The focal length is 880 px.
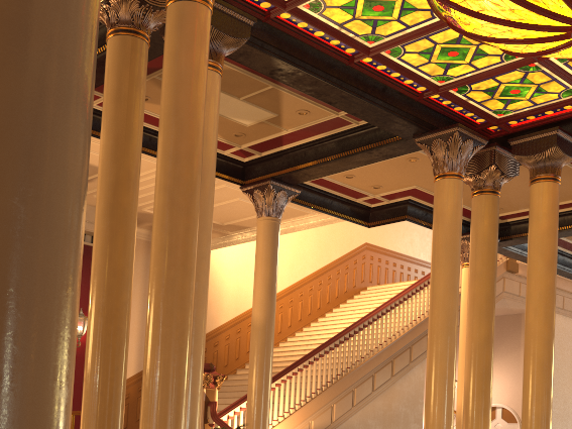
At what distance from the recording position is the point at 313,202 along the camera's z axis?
14.5m

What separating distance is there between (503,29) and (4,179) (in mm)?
7525

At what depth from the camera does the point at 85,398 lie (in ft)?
22.9

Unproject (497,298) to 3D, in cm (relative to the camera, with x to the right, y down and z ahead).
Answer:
(479, 188, 1992)

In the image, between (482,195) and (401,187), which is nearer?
(482,195)

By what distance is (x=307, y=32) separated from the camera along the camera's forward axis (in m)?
9.51

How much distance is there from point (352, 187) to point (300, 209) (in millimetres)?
1892

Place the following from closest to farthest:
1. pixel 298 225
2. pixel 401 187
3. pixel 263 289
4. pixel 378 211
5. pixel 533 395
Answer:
pixel 533 395 < pixel 263 289 < pixel 401 187 < pixel 378 211 < pixel 298 225

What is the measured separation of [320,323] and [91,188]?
7.45m

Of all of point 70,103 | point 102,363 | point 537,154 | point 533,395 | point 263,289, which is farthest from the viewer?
point 263,289

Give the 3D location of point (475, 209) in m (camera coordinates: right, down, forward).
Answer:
(2.43, -0.04, 11.58)

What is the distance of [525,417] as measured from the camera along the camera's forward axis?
10304mm

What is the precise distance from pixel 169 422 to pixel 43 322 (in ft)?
17.0

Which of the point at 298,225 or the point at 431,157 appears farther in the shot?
the point at 298,225

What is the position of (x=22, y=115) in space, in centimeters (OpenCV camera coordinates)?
(-41, -15, 140)

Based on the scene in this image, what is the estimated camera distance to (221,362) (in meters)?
18.7

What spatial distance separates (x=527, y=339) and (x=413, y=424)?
7.07m

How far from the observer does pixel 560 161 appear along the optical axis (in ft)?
36.2

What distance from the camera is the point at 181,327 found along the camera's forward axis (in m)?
6.55

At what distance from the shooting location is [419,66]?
10.1 meters

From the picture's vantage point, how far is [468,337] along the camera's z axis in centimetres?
1116

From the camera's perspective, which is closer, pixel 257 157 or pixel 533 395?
pixel 533 395

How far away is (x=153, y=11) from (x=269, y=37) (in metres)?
1.71
